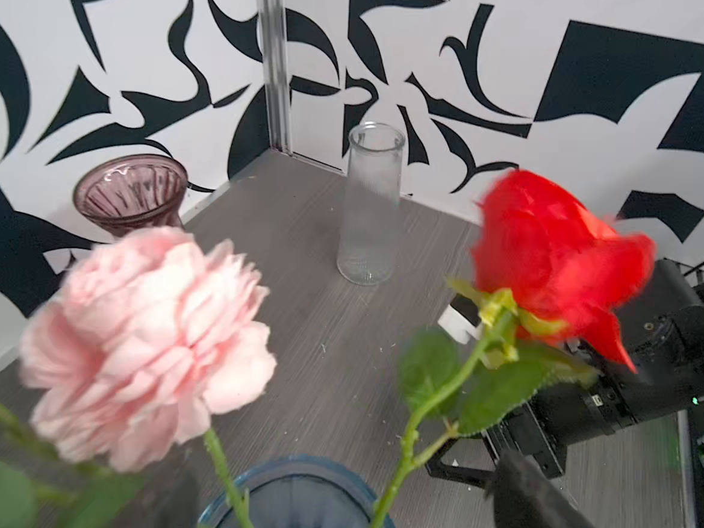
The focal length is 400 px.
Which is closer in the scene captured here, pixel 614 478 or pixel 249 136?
pixel 614 478

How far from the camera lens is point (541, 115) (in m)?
0.612

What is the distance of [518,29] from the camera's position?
559 millimetres

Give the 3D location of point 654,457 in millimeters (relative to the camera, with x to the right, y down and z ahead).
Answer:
(321, 192, 446)

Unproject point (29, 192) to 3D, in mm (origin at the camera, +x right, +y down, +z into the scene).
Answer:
(-383, -80, 466)

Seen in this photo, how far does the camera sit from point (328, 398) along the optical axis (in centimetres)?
46.9

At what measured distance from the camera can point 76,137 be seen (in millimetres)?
493

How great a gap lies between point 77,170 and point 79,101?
0.268 ft

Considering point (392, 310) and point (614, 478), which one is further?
point (392, 310)

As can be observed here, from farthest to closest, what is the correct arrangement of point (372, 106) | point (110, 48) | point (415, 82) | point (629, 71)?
point (372, 106), point (415, 82), point (629, 71), point (110, 48)

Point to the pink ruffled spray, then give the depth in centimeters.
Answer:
[149,340], 11.2 centimeters

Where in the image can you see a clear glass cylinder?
[371, 201]

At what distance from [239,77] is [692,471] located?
81.0 cm

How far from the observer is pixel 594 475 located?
1.412ft

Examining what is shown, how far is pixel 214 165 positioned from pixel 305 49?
0.262m

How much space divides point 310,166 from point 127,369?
710 millimetres

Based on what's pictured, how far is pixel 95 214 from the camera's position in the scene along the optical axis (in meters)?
0.342

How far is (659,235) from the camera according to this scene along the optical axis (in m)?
0.637

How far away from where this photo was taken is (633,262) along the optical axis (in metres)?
0.120

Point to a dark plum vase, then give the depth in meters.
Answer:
(130, 192), 0.376 meters
